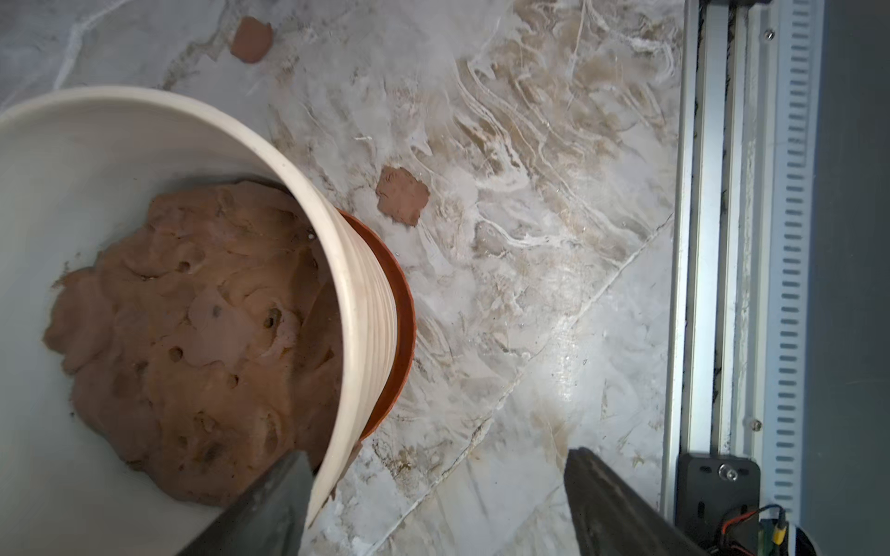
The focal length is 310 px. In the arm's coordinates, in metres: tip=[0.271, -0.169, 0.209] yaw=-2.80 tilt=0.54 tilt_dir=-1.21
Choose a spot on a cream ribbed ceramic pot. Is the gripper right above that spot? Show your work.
Cream ribbed ceramic pot: pixel (97, 147)
Where the gripper would land: (442, 363)
Error right in the picture ≈ -0.161 m
Error up in the picture ≈ 0.119 m
Picture right, in the arm's axes = (cos(yaw), sin(yaw)) = (cos(-2.80), sin(-2.80)) = (-0.942, -0.335)
Picture up, in the arm's axes = (-sin(yaw), cos(yaw)) = (0.335, -0.942)
Move = error right × picture right + error up × picture up = -0.161 × (-0.942, -0.335) + 0.119 × (0.335, -0.942) = (0.192, -0.058) m
New position = tip + move = (0.271, -0.169) + (0.192, -0.058) = (0.463, -0.227) m
Distance to move = √(0.192² + (-0.058)²) = 0.201 m
Lined up (within 0.02 m)? 0.201 ≥ 0.02, so no
